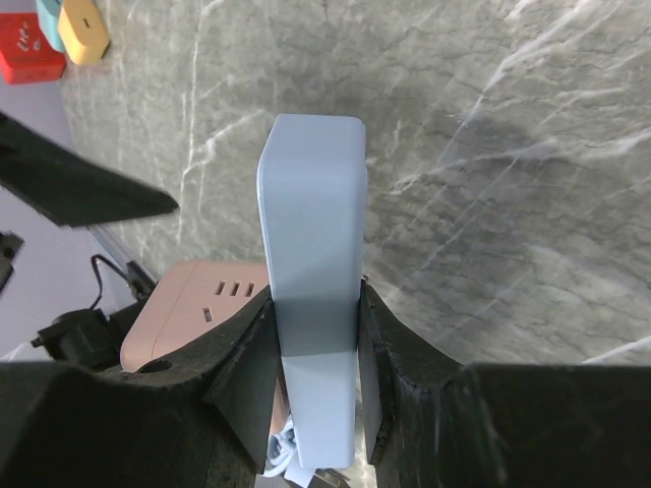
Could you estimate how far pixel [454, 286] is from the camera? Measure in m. Somewhere near 0.198 metres.
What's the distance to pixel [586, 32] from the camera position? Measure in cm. It's 12.4 centimetres away.
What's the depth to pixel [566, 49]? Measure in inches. Maybe 5.1 inches.
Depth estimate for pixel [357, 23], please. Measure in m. Estimated at 0.180 metres.
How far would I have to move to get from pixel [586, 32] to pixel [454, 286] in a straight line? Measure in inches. Roughly 4.6 inches.
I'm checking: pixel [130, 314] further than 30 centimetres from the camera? Yes.
